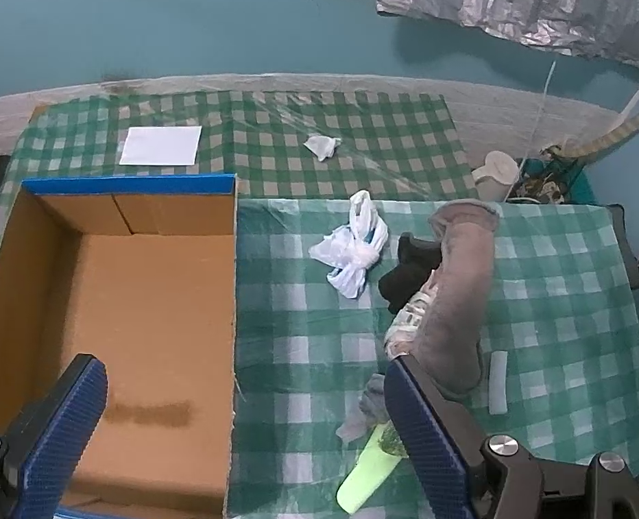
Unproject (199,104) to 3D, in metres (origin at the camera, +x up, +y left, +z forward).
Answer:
(0.382, 0.287, 0.952)

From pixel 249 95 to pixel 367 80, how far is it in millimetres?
305

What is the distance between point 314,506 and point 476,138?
1182 millimetres

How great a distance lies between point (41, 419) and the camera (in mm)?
74

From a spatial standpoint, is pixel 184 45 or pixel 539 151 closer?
pixel 184 45

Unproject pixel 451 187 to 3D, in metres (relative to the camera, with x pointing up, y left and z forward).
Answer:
(0.164, -0.314, 0.946)

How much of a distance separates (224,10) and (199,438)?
83.8 centimetres

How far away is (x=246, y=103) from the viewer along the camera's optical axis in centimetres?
96.5

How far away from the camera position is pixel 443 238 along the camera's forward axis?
429mm

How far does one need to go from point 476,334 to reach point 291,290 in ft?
0.646

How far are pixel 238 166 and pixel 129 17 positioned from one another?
0.436m

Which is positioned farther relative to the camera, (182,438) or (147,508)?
(182,438)

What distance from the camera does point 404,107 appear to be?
103.1 centimetres

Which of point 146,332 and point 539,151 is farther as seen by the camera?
point 539,151

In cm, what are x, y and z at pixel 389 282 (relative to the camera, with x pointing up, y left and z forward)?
(-2.3, -7.3, 43.1)

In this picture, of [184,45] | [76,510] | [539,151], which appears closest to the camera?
[76,510]

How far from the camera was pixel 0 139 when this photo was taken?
1.007m

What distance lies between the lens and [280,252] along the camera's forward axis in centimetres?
46.0

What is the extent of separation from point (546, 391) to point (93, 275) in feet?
1.762

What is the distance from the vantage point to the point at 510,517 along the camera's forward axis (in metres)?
0.062

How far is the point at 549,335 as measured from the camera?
45.7 cm

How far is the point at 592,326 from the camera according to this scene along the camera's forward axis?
467 mm

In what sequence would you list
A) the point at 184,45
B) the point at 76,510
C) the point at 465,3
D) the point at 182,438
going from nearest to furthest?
1. the point at 76,510
2. the point at 182,438
3. the point at 465,3
4. the point at 184,45
